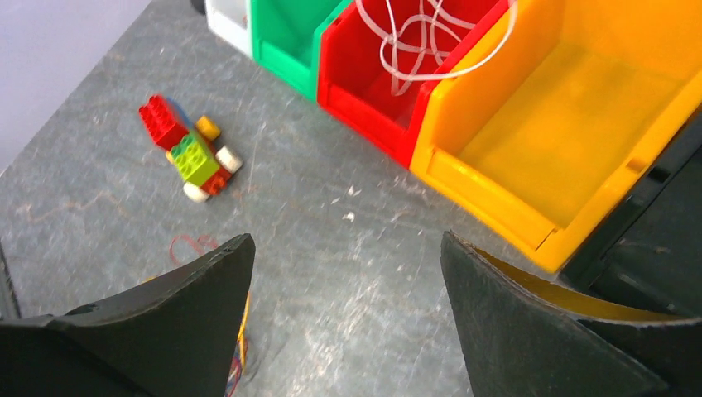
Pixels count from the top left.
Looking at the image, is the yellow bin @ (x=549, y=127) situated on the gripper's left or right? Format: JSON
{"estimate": "right"}
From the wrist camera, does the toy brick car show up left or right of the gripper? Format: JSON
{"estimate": "left"}
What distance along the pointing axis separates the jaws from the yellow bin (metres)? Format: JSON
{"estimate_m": 0.135}
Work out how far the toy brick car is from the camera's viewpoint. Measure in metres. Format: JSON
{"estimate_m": 0.352}
